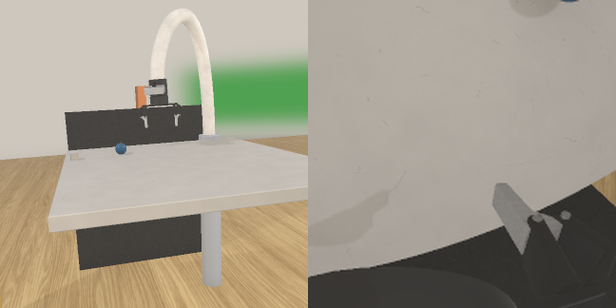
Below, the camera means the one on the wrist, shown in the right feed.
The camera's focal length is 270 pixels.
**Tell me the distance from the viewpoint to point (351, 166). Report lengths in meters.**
I'd say 0.21 m.

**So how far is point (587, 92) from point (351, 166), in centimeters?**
Estimated: 22 cm.

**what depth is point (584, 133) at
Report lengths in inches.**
Point (584, 133) sits about 10 in away.

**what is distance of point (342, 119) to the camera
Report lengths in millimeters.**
Approximately 195 mm.

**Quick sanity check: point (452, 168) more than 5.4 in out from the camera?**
yes

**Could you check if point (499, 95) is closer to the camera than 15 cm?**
no

